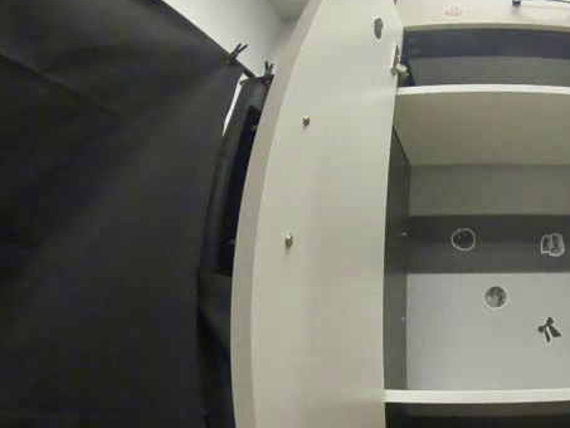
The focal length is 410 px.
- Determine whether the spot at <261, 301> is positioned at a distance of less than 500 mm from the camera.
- Yes
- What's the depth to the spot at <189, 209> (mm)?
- About 1042 mm
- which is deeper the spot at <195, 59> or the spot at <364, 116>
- The spot at <195, 59>
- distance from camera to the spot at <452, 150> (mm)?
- About 656 mm
